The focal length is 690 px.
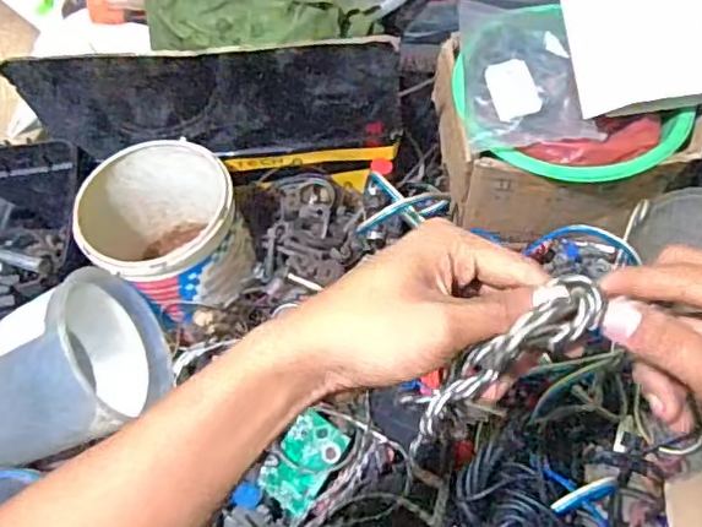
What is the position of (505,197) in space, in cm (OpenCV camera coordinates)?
(19.2, -8.1, 86.0)

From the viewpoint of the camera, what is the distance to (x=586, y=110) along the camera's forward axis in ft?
2.567

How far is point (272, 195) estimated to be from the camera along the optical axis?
2.998 ft

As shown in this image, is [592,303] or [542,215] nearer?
[592,303]

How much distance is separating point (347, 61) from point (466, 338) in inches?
20.24

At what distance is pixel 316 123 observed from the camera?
0.832 meters

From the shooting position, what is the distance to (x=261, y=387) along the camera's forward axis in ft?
1.014

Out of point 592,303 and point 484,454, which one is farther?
point 484,454

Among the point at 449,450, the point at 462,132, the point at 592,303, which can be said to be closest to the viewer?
the point at 592,303

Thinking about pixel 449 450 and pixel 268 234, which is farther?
pixel 268 234

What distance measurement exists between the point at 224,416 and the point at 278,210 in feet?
2.094

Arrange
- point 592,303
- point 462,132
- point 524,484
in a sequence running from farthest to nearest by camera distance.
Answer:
1. point 462,132
2. point 524,484
3. point 592,303

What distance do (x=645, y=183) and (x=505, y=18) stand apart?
26.5 centimetres

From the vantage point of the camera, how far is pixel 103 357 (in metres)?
0.839

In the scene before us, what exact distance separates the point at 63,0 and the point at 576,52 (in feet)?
2.160

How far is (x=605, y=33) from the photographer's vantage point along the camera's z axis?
77.3 centimetres

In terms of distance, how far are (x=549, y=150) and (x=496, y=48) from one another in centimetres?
15.2

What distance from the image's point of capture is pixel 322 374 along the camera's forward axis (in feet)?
1.031

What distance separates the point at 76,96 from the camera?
758 mm

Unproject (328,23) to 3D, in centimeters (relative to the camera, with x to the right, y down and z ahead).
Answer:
(-2.5, -27.5, 79.5)

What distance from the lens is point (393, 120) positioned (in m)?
0.876

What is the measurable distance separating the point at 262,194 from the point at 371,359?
2.045 ft

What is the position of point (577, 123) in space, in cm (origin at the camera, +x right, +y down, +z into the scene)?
(25.4, -15.7, 77.7)
